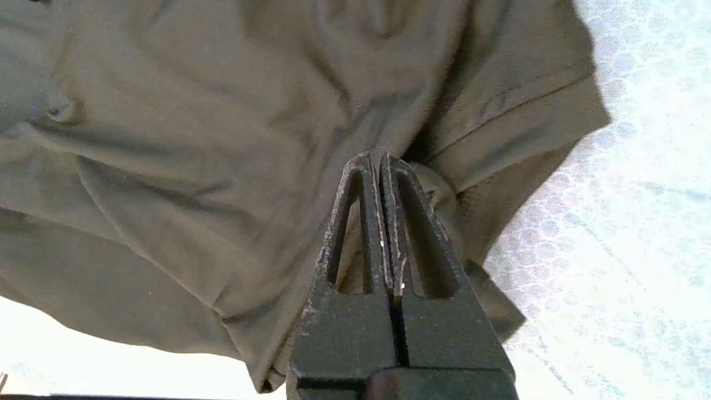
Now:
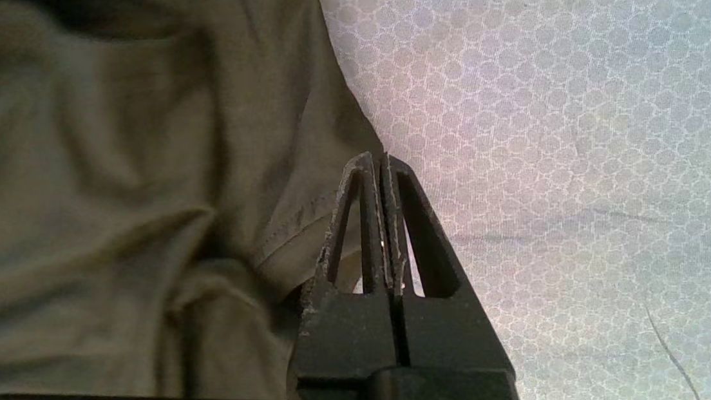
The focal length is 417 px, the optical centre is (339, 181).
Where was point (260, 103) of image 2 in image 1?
out of view
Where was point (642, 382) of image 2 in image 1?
out of view
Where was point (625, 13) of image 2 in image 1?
out of view
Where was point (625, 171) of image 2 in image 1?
out of view
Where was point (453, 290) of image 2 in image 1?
on the gripper
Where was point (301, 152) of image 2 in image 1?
[505, 36]
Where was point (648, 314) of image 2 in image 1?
out of view
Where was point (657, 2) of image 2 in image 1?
out of view
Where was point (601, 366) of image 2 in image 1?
out of view
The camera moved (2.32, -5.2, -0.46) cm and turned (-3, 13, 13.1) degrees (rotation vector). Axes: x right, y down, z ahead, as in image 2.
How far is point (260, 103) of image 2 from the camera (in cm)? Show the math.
Match in image 1: out of view, so can't triangulate
Estimated depth ~ 14.7 cm
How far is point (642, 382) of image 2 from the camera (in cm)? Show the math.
Match in image 1: out of view, so can't triangulate
Estimated depth ~ 18.7 cm
